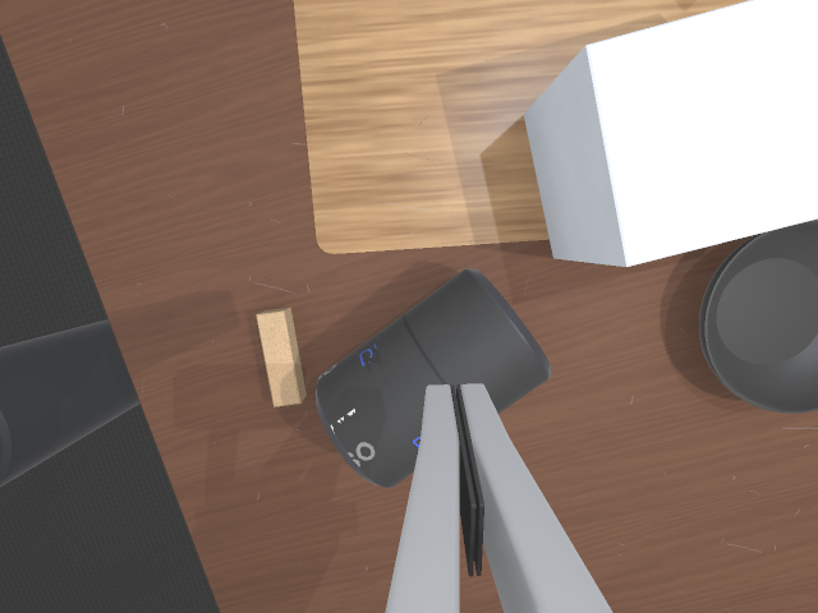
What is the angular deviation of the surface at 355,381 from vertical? About 42°
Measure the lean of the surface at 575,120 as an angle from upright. About 0°
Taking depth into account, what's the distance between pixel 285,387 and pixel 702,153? About 9.4 inches
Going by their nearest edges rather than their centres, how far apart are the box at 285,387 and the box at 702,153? About 6.5 inches
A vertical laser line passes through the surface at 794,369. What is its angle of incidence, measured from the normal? About 30°
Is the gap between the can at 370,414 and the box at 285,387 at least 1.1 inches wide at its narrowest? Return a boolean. False
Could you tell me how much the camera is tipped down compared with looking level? About 82°
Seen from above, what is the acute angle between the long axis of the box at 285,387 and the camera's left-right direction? About 82°
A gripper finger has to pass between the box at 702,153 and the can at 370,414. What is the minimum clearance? About 1.8 inches
